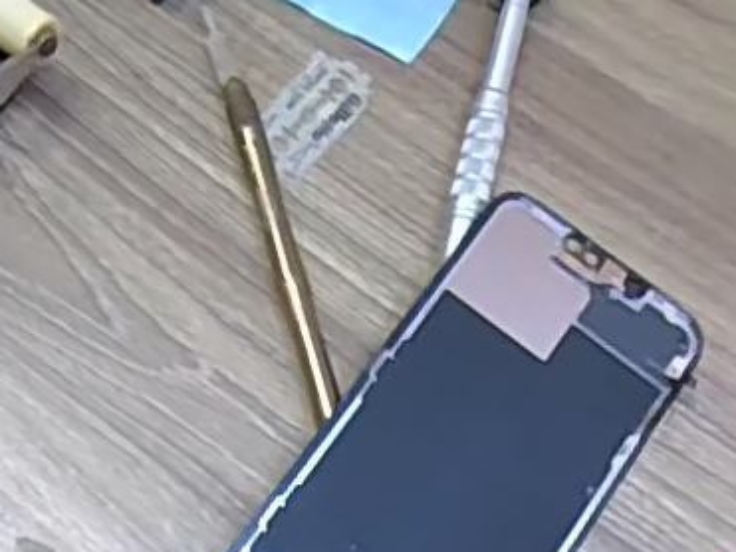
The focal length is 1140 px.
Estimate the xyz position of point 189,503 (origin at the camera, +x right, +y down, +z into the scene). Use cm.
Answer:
(-4.5, 5.7, 27.9)

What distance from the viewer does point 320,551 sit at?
0.881 feet

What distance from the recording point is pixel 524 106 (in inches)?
13.32

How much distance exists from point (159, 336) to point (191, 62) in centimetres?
8.5

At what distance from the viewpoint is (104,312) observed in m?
0.30

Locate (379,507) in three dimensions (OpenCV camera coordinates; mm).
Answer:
(3, 57, 276)

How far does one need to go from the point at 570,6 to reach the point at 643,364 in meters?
0.11

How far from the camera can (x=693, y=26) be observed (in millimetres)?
359

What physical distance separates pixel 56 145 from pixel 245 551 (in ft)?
0.42

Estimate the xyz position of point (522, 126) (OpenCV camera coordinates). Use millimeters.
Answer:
(43, -42, 336)

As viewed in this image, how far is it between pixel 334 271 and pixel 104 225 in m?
0.06

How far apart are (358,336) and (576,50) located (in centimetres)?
11.3

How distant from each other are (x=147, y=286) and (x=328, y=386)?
0.06 metres

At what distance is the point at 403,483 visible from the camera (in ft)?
0.92

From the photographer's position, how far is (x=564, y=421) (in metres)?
0.30

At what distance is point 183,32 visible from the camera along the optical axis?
1.101 ft

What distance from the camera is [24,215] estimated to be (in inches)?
12.04

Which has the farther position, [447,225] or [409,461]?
[447,225]

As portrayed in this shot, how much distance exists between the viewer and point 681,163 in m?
0.34
